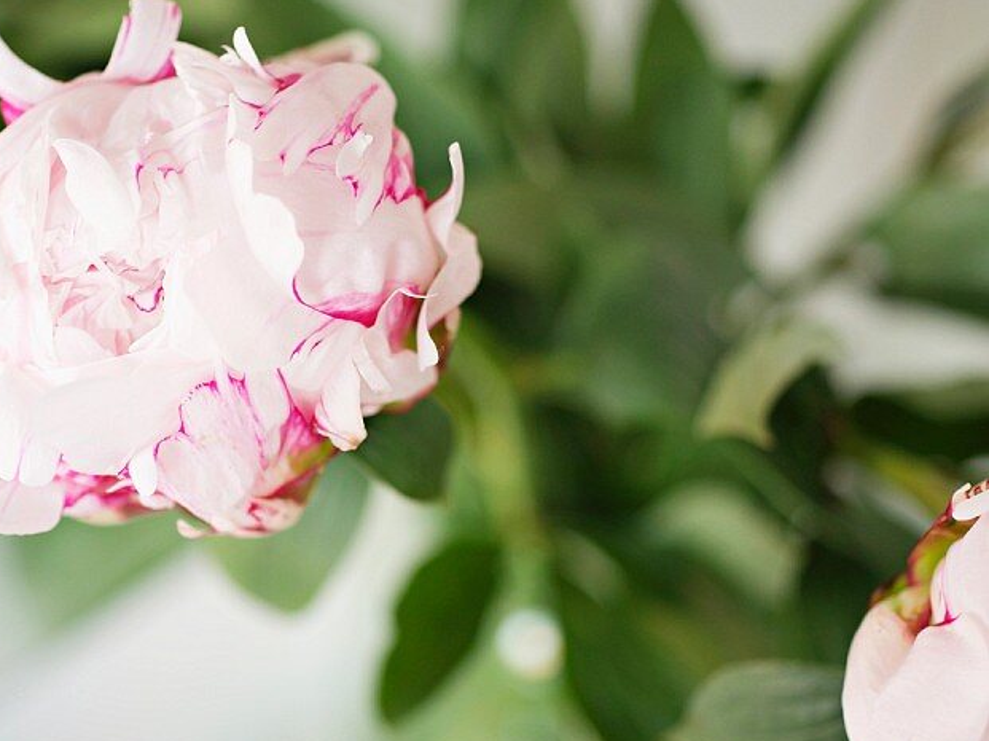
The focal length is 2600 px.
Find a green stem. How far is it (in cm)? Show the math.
Position in the image: (499, 439)
Edge pixels: (465, 316), (529, 553)
Size in the image = sqrt((529 - 465)^2 + (553 - 316)^2) = 245 px
Real size ≈ 5.2 cm
Distance from the camera = focal length * real size / size in the image = 2600 * 5.2 / 245 = 55.2 cm
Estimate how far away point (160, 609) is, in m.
0.753
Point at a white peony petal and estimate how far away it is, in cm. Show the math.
Position in the image: (261, 214)
Edge pixels: (228, 107), (290, 287)
Size in the image = sqrt((290 - 228)^2 + (287 - 107)^2) = 190 px
Real size ≈ 2.8 cm
Distance from the camera = focal length * real size / size in the image = 2600 * 2.8 / 190 = 38.3 cm
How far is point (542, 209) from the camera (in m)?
0.536
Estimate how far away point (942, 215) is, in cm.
54.8
